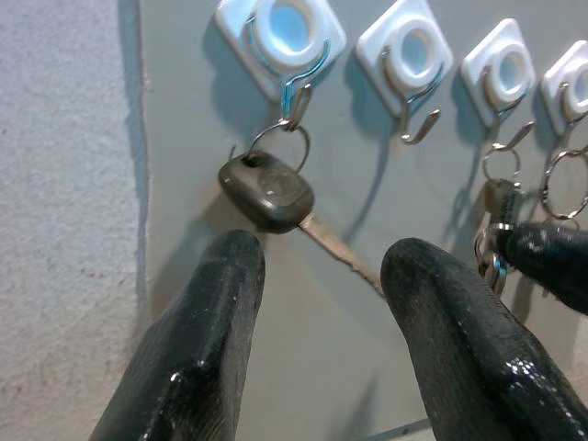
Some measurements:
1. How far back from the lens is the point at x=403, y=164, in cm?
~18.2 cm
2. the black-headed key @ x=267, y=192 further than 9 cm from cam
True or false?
True
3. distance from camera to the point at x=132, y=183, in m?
~0.135 m
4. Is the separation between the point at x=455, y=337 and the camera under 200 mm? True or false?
True
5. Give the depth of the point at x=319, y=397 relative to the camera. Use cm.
~18.5 cm
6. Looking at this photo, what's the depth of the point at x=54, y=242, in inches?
~5.1 in
